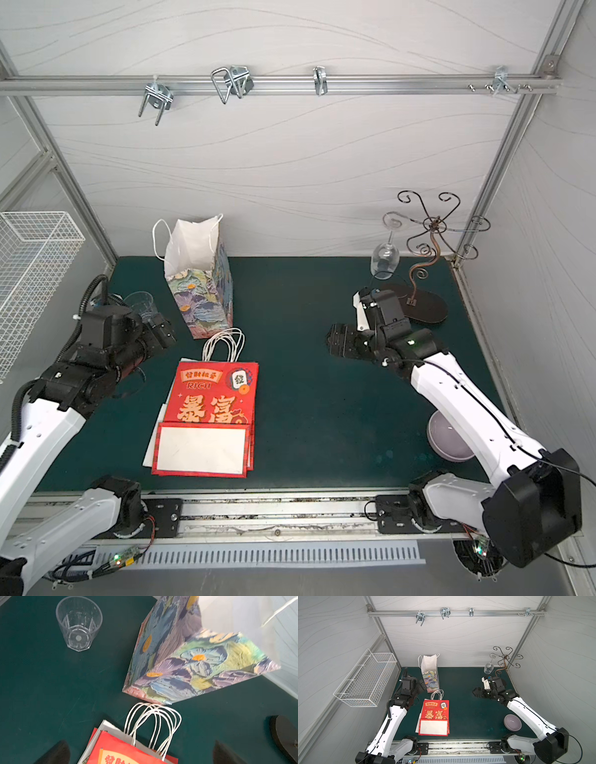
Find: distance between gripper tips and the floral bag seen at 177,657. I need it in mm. 117
